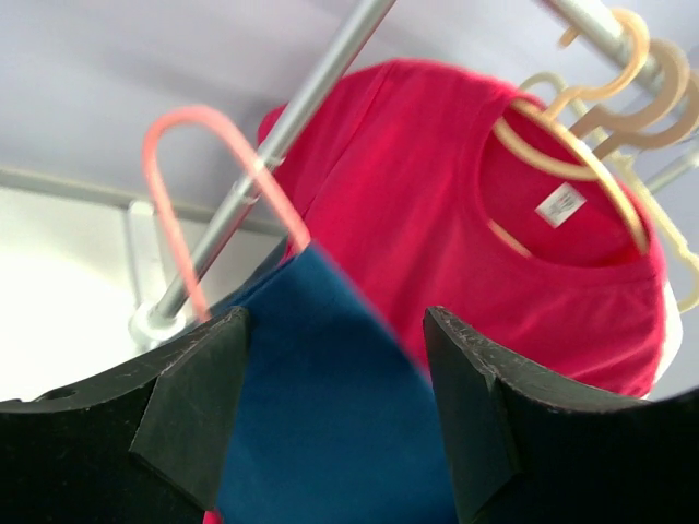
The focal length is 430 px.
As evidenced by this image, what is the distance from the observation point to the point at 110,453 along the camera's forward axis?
2.56 inches

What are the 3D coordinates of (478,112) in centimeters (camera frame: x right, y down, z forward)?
(11.3, -13.9, 38.1)

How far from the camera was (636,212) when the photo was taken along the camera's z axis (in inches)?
13.63

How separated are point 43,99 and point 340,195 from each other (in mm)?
358

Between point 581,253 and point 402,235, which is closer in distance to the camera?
point 581,253

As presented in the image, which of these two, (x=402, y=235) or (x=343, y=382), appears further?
(x=402, y=235)

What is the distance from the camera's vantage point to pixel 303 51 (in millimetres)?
516

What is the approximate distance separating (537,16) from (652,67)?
0.256 metres

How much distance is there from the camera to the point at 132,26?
0.443m

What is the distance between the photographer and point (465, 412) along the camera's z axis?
3.87 inches

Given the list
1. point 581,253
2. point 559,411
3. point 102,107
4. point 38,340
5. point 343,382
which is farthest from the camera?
point 102,107

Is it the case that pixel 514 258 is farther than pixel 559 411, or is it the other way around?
pixel 514 258

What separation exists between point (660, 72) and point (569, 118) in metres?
0.074

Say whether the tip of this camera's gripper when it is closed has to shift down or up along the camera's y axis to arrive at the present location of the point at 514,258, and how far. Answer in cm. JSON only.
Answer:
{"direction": "up", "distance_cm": 2.6}

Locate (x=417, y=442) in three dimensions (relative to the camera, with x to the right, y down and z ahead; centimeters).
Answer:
(2.4, 6.5, 16.0)

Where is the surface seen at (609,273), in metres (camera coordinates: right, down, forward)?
(0.217, 0.004, 0.357)

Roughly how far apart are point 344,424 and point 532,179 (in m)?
0.313

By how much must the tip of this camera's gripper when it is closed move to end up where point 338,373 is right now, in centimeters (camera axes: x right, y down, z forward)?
(0.1, 2.2, 0.5)

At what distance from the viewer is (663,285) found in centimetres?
34.1

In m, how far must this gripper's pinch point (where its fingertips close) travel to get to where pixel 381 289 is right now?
0.314

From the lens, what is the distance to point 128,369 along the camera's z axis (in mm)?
88

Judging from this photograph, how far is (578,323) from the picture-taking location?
37.6 cm

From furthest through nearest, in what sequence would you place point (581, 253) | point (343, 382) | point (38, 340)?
1. point (38, 340)
2. point (581, 253)
3. point (343, 382)

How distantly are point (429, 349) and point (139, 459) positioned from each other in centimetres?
9.3

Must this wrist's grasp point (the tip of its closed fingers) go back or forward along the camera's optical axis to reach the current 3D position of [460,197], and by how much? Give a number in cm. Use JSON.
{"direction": "forward", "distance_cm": 25.9}

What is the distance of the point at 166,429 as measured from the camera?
0.084 m

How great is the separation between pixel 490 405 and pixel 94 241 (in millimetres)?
571
